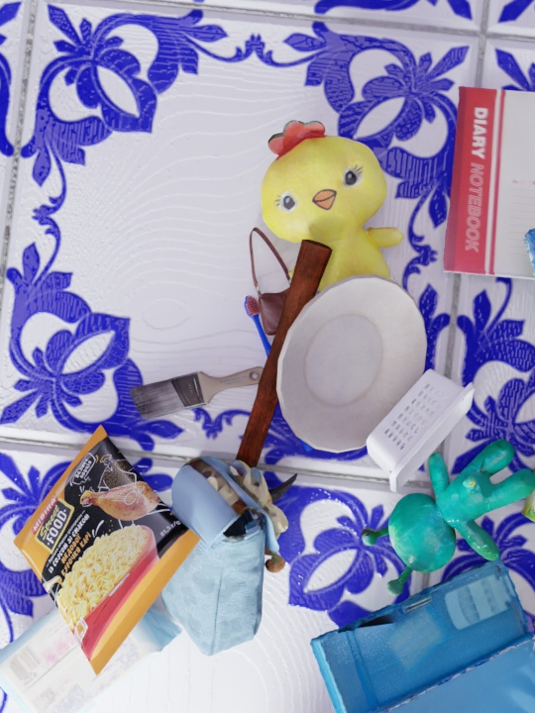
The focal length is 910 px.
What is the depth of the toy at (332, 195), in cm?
95.9
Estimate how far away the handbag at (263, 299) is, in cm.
98.5
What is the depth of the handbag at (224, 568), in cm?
92.4
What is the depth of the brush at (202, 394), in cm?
99.1
